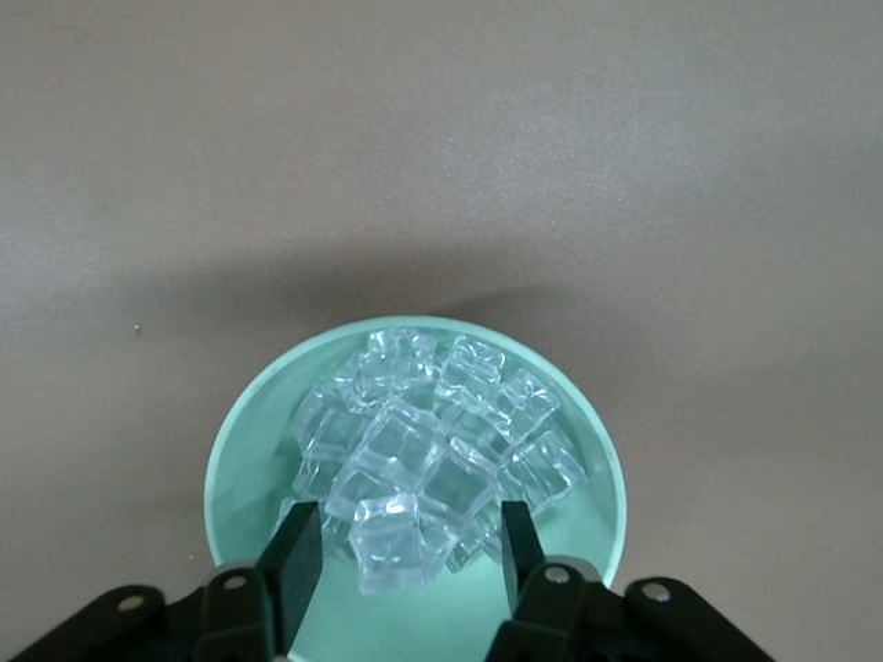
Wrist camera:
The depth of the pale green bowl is 20.1 cm.
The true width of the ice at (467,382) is 1.9 cm.
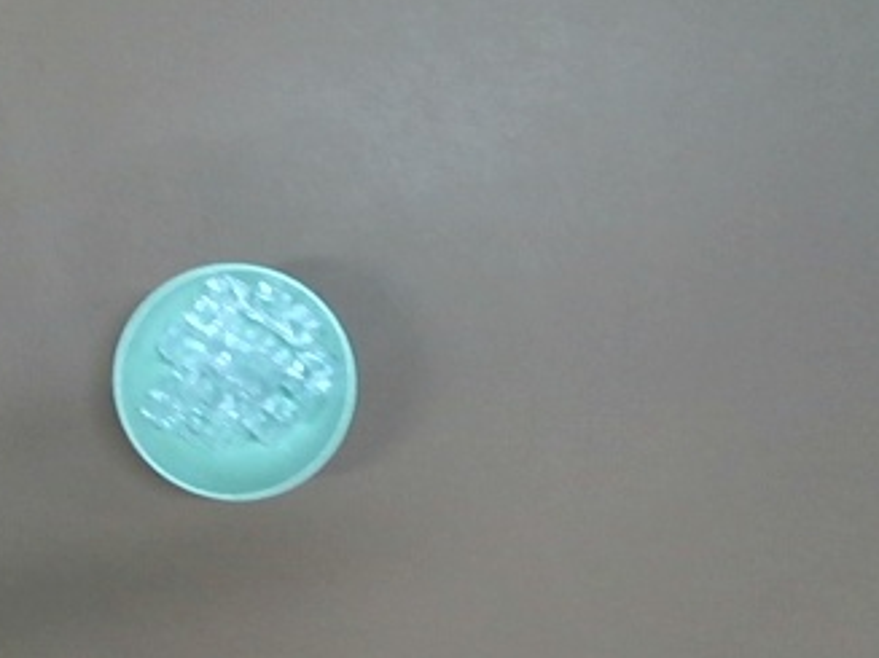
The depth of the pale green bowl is 61.3 cm.
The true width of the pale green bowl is 13.7 cm.
